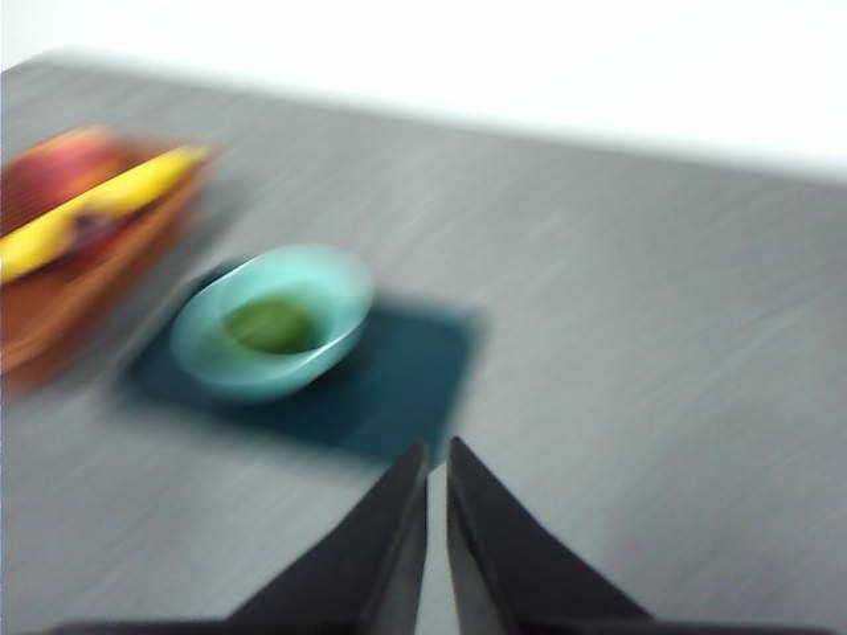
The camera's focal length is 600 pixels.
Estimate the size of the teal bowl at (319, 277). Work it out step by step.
Actual size ≈ 18.5 cm
Opposite edges: (190, 375), (364, 270)
Size in the image = √((364 - 190)² + (375 - 270)²) = 203 px
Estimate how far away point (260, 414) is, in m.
0.453
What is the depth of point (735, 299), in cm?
56.0
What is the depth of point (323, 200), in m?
0.660
